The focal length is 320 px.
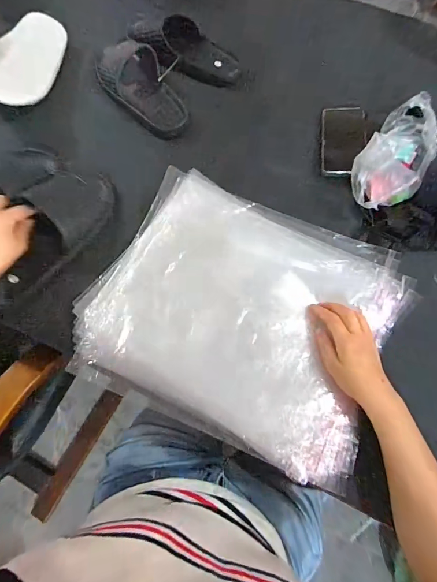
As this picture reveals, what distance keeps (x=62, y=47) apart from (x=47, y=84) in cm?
10.2

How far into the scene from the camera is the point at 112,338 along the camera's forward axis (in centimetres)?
44.7

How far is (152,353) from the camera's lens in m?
0.457

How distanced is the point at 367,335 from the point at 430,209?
246 millimetres

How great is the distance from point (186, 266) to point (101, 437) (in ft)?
3.144

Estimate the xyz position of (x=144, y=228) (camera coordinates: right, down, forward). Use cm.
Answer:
(-11.9, -10.1, 51.5)

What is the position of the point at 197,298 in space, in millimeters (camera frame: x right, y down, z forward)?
(-31, 12, 483)

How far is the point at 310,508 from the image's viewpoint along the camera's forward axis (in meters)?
0.582

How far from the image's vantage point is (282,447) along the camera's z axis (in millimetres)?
401

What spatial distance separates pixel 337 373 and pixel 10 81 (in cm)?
73.8

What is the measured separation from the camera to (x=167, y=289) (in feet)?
1.597

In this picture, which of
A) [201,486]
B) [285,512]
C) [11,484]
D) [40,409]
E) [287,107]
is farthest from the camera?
[11,484]

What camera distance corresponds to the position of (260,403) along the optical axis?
42.7 cm

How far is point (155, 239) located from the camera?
1.660ft

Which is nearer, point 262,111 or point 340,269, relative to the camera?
point 340,269

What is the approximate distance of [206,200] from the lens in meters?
0.516

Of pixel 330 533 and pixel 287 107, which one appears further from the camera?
pixel 330 533

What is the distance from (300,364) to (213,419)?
142 millimetres

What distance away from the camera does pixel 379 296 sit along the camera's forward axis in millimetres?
468

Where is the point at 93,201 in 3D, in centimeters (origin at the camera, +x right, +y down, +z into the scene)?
(-21.7, -15.7, 55.9)

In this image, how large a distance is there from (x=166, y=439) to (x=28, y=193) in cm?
46.6

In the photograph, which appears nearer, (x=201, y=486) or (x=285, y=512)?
(x=201, y=486)

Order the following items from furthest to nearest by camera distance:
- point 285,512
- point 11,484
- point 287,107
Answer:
1. point 11,484
2. point 287,107
3. point 285,512
